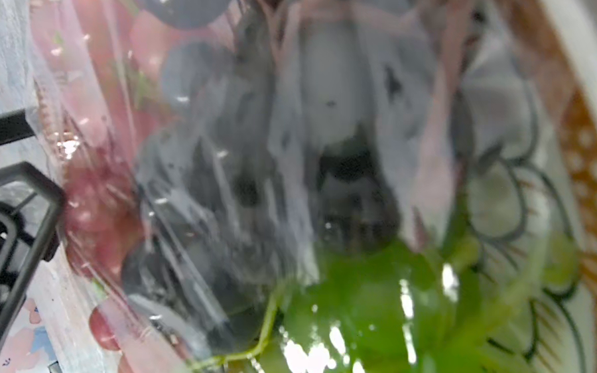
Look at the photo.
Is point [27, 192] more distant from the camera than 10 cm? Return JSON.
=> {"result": true}
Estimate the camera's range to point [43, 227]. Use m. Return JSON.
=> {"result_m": 0.140}
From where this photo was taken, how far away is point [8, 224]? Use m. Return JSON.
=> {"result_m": 0.140}
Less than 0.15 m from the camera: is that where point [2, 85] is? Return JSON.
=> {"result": false}
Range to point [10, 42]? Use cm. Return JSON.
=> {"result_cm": 31.1}
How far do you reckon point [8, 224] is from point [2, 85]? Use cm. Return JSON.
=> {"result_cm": 26.8}
